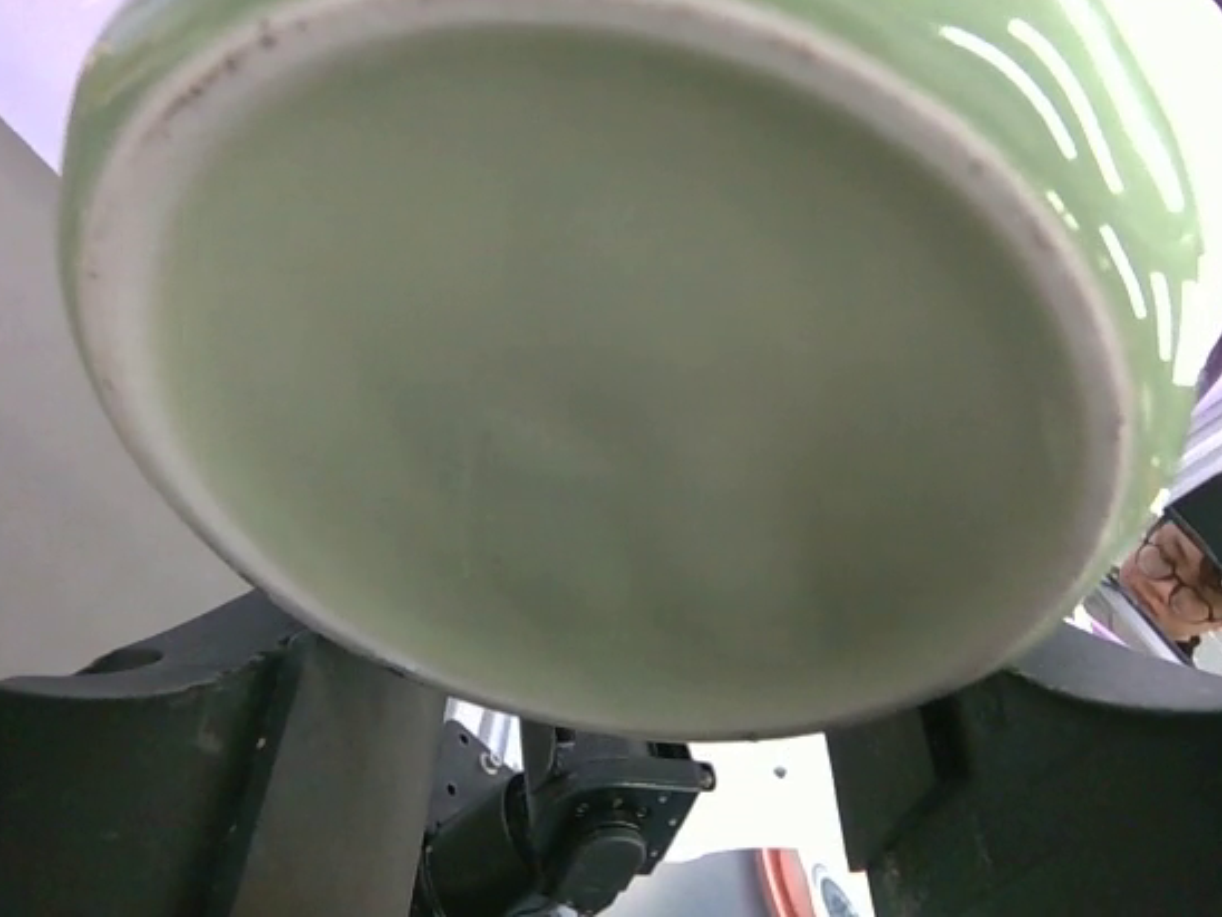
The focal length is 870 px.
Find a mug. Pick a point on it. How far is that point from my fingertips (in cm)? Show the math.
Where the fingertips would meet: at (628, 495), depth ≈ 14.9 cm
Mug: at (627, 271), depth ≈ 6.2 cm
Ahead = object depth − fingertip depth = 6.2 − 14.9 = -8.7 cm
Right of the fingertips ≈ -0.1 cm
Down from the fingertips ≈ -2.7 cm
Distance = √(ahead² + right² + down²) = √((-8.7)² + (-0.1)² + (-2.7)²) = 9.1 cm
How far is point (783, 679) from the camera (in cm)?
7.8
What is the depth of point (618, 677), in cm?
8.1
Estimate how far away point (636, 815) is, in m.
0.369
